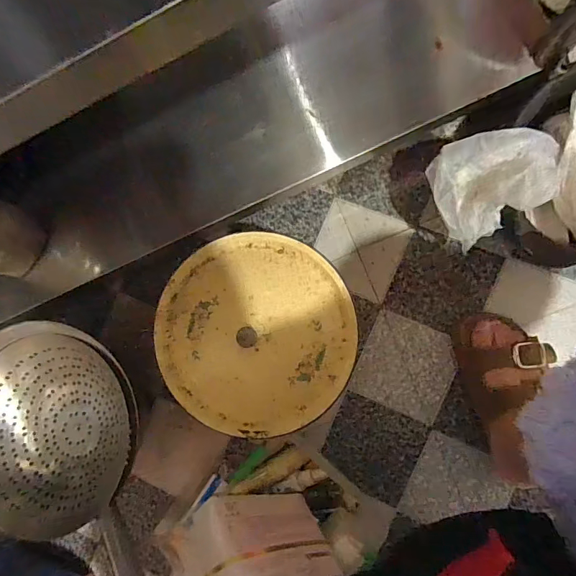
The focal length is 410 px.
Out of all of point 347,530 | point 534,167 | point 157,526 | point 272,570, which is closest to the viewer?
point 272,570

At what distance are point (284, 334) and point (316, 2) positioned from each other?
91.5 centimetres

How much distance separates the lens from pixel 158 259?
70.9 centimetres

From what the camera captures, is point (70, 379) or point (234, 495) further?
point (70, 379)

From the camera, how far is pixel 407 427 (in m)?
0.621

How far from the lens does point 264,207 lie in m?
0.683

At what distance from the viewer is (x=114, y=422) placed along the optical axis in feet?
1.874

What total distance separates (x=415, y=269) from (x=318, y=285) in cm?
20.1

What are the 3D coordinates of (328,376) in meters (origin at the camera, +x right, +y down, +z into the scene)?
(0.050, 0.116, 0.514)

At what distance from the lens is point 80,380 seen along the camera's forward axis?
58.5 centimetres

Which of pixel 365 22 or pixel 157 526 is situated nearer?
pixel 157 526

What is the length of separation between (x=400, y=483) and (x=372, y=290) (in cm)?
30.2

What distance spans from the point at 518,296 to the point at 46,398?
76.3cm

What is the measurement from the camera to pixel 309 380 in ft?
1.671

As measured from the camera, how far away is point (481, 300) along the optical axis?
2.102 ft

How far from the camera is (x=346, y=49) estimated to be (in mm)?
1119

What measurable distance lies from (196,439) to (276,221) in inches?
15.39

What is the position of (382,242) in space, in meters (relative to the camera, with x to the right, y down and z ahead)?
(0.143, -0.066, 0.662)

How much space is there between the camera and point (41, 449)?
1.877 ft

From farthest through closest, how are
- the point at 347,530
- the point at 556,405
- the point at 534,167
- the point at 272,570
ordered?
1. the point at 347,530
2. the point at 534,167
3. the point at 272,570
4. the point at 556,405

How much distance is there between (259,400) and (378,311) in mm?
247

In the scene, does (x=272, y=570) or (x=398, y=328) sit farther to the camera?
(x=398, y=328)

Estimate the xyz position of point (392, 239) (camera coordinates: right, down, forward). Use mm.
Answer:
(160, -71, 661)
